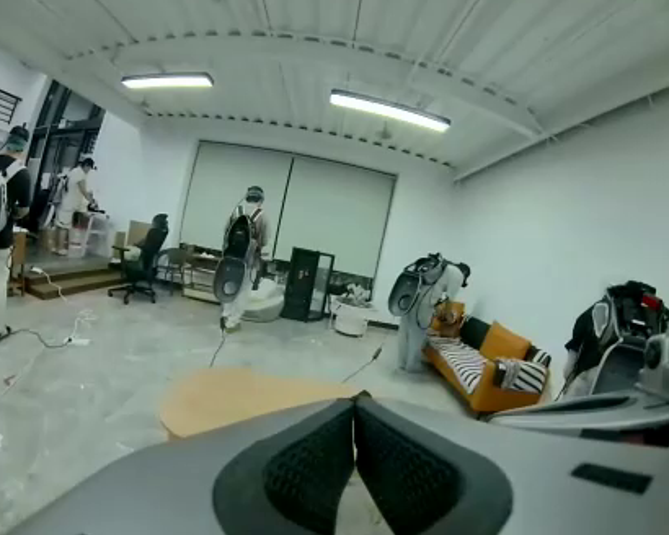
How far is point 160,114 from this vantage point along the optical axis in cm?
341.8

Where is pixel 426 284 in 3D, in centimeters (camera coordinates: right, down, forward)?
(84.1, 15.2, 214.3)

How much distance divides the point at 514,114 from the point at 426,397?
8.870 feet

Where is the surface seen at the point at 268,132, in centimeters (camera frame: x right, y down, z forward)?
(-105.5, -212.4, 361.0)

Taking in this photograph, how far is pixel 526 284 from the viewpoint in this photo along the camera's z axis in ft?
6.346

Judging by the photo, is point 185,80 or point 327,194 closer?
point 185,80

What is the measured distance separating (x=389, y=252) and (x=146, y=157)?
4.427 m

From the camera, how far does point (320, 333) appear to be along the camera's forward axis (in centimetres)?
301.9

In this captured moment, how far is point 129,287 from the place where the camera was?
2702 millimetres

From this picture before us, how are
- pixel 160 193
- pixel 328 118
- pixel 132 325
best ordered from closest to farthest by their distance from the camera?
pixel 132 325, pixel 328 118, pixel 160 193

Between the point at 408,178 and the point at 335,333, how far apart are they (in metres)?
2.639

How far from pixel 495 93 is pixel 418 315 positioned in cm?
221.8

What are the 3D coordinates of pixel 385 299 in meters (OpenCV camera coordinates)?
(0.811, 0.502, 3.800)

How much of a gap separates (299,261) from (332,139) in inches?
78.18

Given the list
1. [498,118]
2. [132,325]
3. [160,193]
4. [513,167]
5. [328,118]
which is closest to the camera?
[498,118]

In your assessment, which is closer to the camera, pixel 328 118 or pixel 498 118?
pixel 498 118

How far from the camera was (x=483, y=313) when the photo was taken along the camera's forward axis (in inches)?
98.08

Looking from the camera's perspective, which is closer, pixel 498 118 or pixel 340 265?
pixel 498 118

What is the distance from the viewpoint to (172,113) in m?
3.366

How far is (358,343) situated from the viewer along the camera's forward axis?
9.597 feet

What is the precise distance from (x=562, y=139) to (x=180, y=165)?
505.5 centimetres

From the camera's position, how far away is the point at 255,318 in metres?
3.007

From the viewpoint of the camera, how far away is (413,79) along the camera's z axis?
172.9 centimetres
